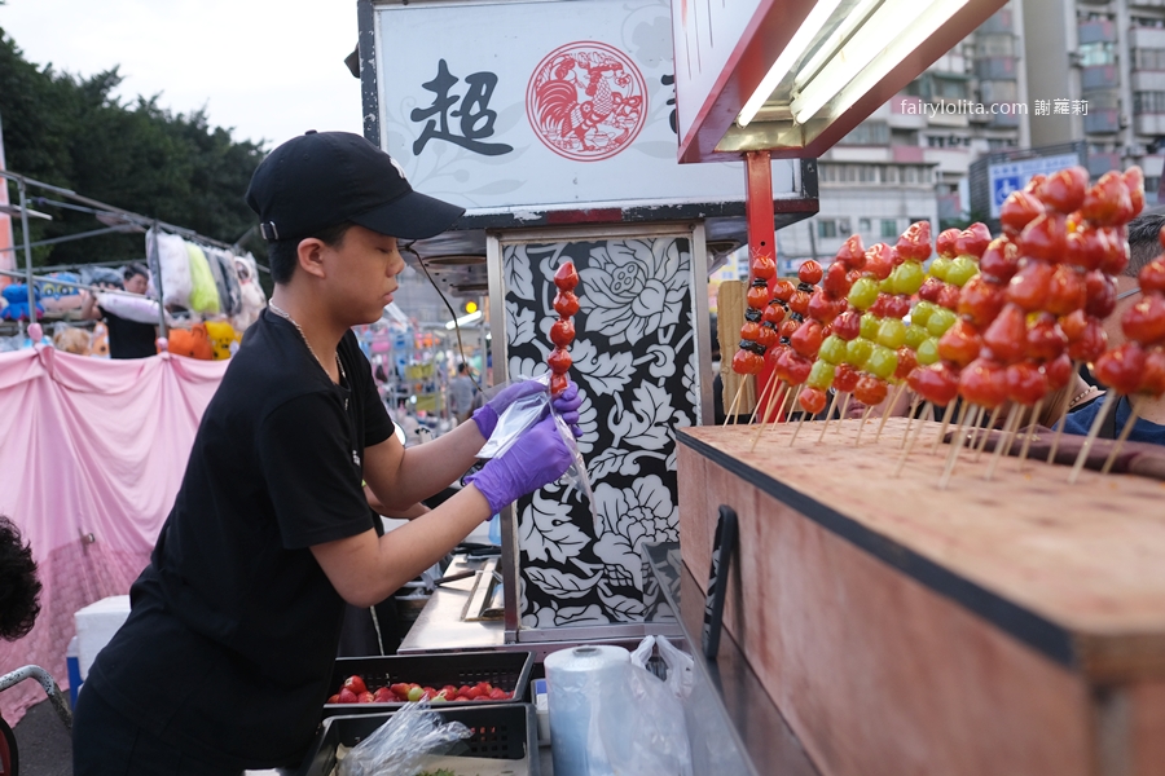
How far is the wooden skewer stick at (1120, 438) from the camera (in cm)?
127.4
